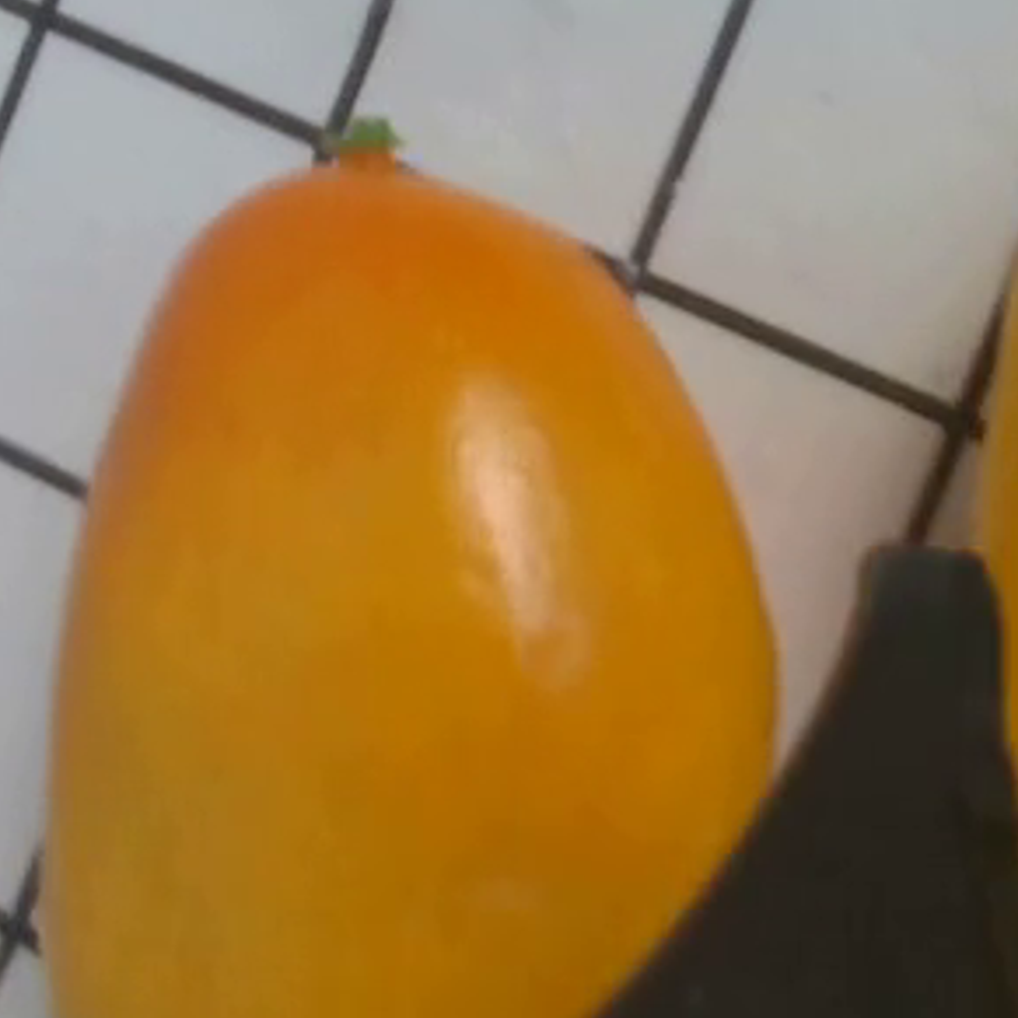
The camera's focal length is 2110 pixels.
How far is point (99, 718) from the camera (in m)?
0.189
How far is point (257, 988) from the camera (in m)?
0.177
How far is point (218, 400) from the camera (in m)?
0.186
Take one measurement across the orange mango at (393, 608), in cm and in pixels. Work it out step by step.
Actual span ≈ 6.4 cm
Opposite edges: (68, 608), (764, 608)
Span in pixels = 764 - 68 = 696 px
